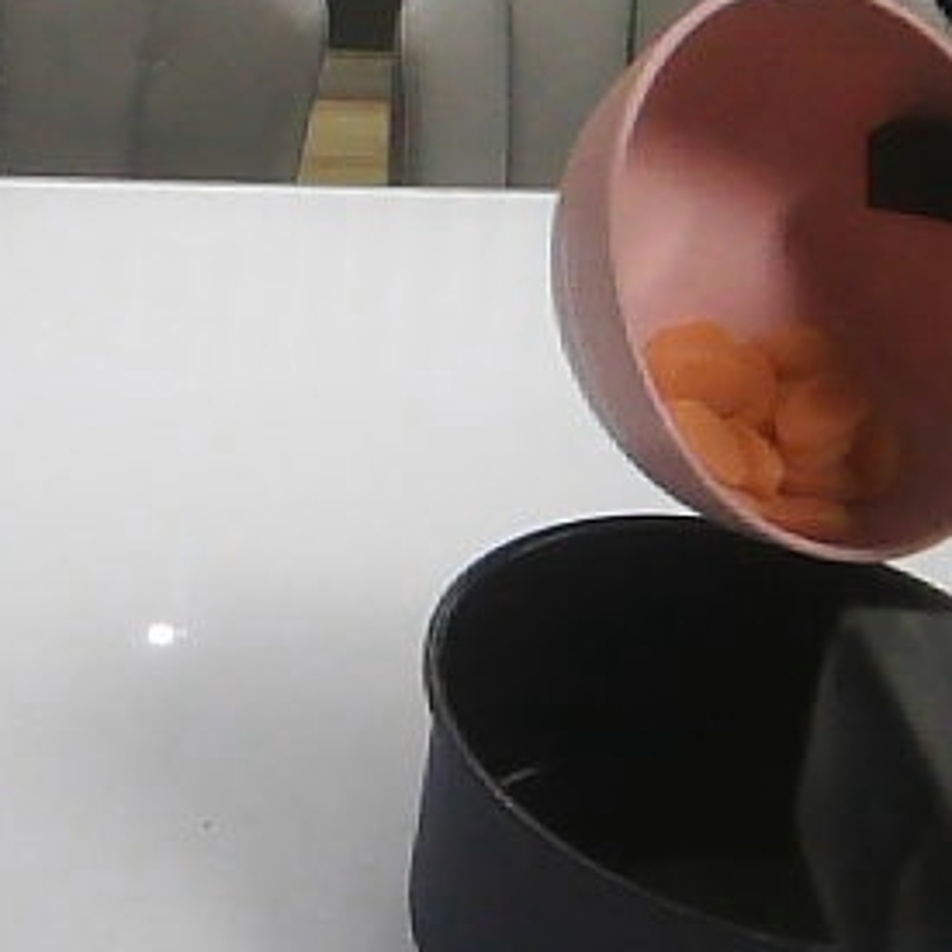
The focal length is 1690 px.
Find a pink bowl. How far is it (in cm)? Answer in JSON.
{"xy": [718, 164], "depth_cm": 40.5}
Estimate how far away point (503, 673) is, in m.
0.48
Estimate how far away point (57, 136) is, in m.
1.30
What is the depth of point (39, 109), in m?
1.29
